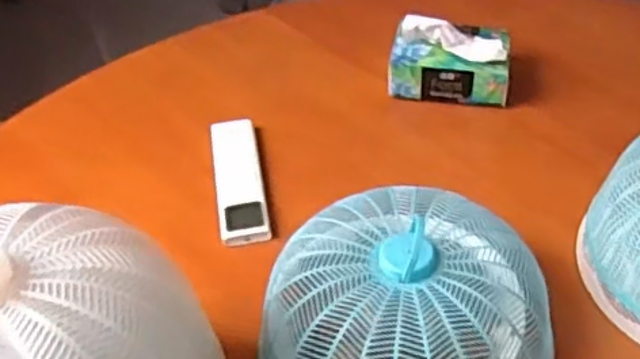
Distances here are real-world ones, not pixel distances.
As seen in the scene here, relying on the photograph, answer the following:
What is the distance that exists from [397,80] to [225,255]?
29.1cm

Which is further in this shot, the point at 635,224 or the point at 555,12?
the point at 555,12

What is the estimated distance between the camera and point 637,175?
61.9cm

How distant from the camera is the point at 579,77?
0.876 meters

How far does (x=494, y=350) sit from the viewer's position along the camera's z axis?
1.766ft

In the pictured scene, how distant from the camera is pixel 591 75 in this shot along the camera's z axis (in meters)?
0.883

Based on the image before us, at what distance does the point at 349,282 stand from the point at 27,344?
220 millimetres

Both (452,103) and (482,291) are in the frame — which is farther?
(452,103)

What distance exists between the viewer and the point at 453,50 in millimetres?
831

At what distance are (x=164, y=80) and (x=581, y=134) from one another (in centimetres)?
47.6

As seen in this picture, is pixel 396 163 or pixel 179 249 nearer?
pixel 179 249

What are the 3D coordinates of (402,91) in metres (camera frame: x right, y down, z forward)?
(0.095, -0.100, 0.863)

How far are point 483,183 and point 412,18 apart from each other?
0.206 m

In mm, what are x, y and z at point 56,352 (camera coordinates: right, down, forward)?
(-138, 92, 426)

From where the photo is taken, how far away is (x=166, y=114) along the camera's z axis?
0.854 m

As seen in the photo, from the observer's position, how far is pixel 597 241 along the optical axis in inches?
25.15

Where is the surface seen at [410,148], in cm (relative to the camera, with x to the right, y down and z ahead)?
(10.0, -3.4, 82.4)

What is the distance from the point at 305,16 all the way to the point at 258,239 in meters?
0.421

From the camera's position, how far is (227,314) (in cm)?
67.1

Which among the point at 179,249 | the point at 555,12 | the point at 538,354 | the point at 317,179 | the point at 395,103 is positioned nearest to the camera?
the point at 538,354

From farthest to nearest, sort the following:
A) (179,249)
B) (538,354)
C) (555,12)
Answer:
(555,12) > (179,249) > (538,354)

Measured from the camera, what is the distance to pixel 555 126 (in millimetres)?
820

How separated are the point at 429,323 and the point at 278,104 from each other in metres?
0.420
